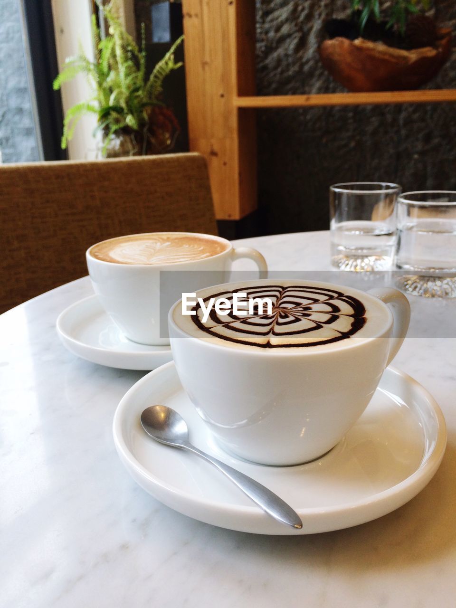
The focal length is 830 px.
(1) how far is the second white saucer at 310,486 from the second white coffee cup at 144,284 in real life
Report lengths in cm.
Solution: ~20.7cm.
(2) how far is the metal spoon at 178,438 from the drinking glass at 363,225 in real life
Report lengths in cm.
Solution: ~44.5cm.
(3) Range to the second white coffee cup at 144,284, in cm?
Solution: ~56.5cm.
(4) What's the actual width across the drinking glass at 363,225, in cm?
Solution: ~6.4cm.
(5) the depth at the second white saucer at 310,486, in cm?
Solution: ~41.5cm.
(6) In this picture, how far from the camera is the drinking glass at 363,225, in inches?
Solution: ~32.8in.
